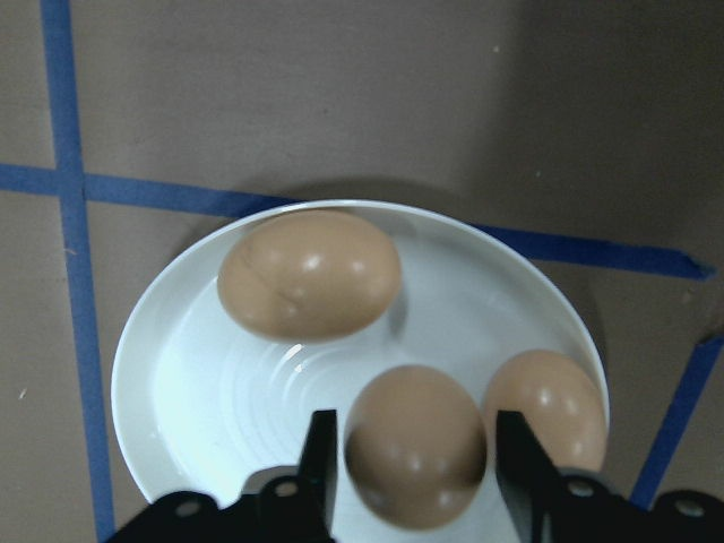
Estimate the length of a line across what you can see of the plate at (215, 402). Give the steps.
True size ≈ 16.3 cm
Opposite edges: (112, 389), (554, 285)
Apparent size = √((554 - 112)² + (389 - 285)²) = 454 px
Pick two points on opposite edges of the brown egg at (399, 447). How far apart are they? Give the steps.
True size ≈ 3.8 cm
Opposite edges: (345, 447), (485, 447)
Apparent size = 485 - 345 = 140 px
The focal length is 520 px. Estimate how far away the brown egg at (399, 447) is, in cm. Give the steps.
Distance = focal length · true size / apparent size = 520 · 3.8 / 140 = 14.1 cm
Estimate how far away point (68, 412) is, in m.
0.224
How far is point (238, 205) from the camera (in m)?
0.184
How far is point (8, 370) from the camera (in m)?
0.218
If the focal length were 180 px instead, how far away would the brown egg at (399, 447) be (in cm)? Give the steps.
Distance = focal length · true size / apparent size = 180 · 3.8 / 140 = 4.9 cm
